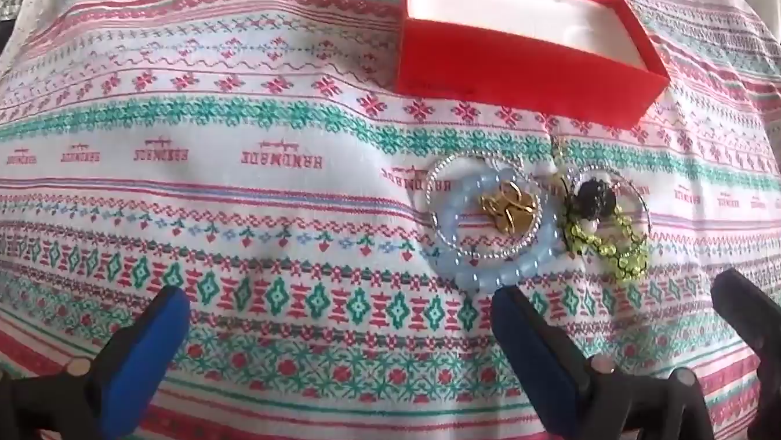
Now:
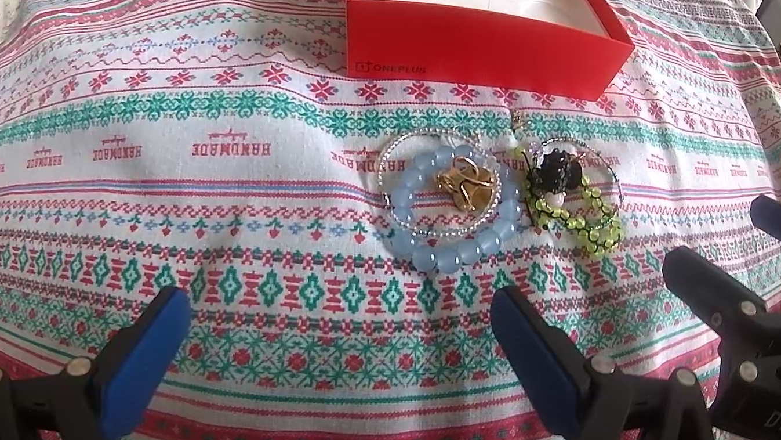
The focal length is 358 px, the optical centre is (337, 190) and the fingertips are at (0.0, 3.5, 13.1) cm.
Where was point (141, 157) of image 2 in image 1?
[187, 160]
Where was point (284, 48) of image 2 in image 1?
[335, 60]
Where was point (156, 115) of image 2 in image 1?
[204, 120]
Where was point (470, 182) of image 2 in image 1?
[514, 206]
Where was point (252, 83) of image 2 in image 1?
[304, 94]
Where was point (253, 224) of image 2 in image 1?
[302, 237]
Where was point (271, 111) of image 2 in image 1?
[324, 124]
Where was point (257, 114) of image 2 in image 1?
[310, 126]
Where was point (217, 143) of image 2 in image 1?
[268, 152]
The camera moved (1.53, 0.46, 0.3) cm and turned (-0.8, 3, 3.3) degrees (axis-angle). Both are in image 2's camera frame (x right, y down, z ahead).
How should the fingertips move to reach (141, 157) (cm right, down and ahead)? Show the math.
In image 1: (187, 160)
Lens distortion: too large to triangulate
Depth by eye ≈ 17.2 cm
Right of the camera ≈ -10.6 cm
Down from the camera ≈ -1.8 cm
Offset = (right, down, depth) − fingertips = (-10.6, -1.8, 17.2) − (0.0, 3.5, 13.1) = (-10.6, -5.3, 4.1) cm
Between the fingers? no
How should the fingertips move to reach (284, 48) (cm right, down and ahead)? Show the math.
In image 1: (335, 60)
Lens distortion: too large to triangulate
Depth by eye ≈ 20.4 cm
Right of the camera ≈ -3.2 cm
Down from the camera ≈ -8.6 cm
Offset = (right, down, depth) − fingertips = (-3.2, -8.6, 20.4) − (0.0, 3.5, 13.1) = (-3.2, -12.1, 7.3) cm
Between the fingers? no
